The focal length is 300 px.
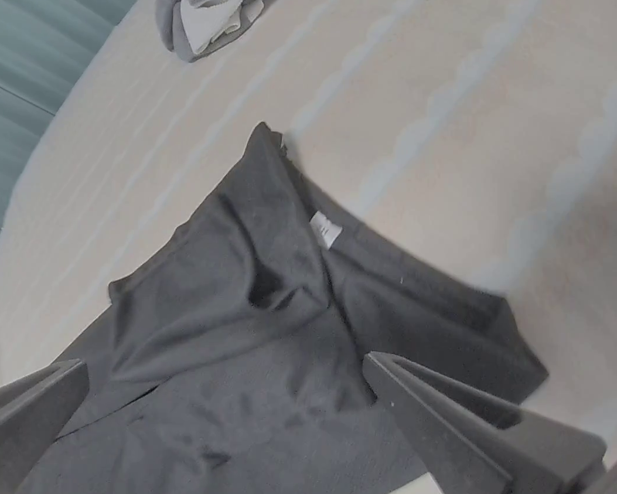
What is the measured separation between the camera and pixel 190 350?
0.173 metres

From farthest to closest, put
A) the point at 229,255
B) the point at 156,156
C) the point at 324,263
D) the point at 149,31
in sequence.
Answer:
the point at 149,31 → the point at 156,156 → the point at 229,255 → the point at 324,263

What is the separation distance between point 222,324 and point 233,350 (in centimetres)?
1.8

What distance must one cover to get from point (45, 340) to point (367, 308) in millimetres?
443

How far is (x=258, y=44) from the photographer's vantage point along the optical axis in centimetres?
25.9

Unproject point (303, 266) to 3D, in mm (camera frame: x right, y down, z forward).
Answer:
(-2, 10, 161)

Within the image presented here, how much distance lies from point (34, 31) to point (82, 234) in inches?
54.19

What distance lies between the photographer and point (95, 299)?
27.6 centimetres

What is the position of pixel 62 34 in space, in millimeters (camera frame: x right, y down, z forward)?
(-1076, -988, 875)

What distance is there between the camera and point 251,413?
0.146 m

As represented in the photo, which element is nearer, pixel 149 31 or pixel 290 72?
pixel 290 72

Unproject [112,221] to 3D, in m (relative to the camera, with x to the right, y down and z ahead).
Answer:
(-0.228, -0.027, 0.306)

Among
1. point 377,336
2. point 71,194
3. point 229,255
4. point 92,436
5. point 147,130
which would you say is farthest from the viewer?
point 71,194

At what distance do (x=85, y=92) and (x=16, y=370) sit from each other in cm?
79.7

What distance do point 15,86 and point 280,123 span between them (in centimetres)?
168.2

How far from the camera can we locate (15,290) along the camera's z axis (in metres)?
0.472

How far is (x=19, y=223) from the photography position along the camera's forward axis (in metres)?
0.656

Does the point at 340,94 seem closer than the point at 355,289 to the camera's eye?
No

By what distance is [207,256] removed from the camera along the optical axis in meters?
0.192

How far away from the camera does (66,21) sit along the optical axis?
848 millimetres

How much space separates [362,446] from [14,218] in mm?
1215

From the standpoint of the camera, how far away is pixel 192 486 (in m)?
0.150

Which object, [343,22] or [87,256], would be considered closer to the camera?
[343,22]
